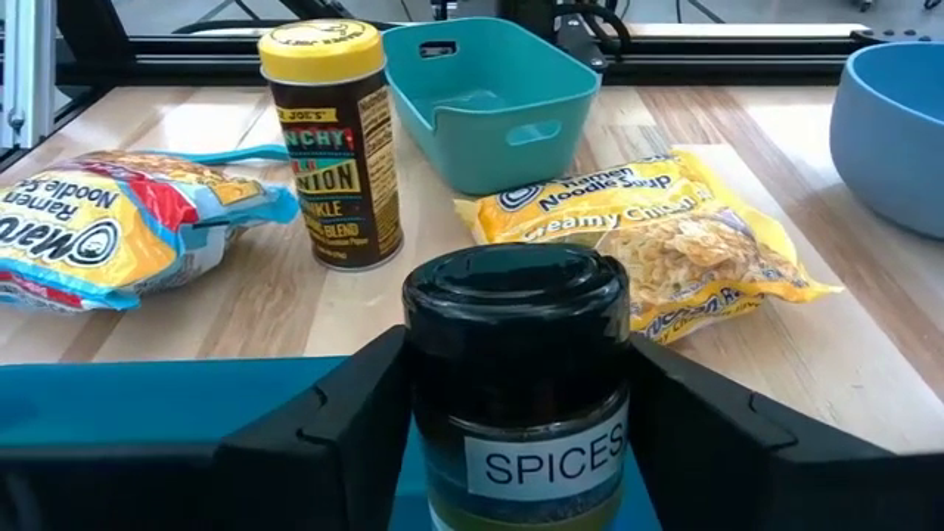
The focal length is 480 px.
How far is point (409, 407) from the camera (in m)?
0.095
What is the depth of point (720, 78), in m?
0.420
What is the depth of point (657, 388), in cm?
8.3
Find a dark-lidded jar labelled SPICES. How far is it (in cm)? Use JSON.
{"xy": [515, 391], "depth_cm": 7.9}
